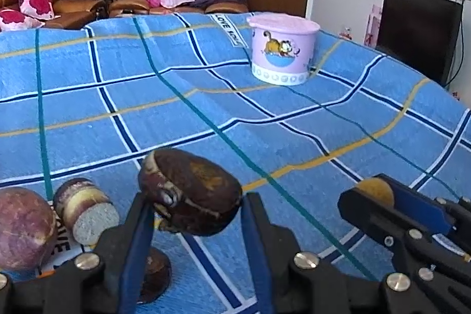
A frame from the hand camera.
If the hand sits mid-frame, which side of it, right or left, has more room to spare because of the purple round fruit at x=16, y=234?
Answer: right
Looking from the camera, where would a wedge on the dark brown wrinkled fruit at x=189, y=191 stop it from drifting sideways into the purple round fruit at x=16, y=234, left or right?
Answer: left
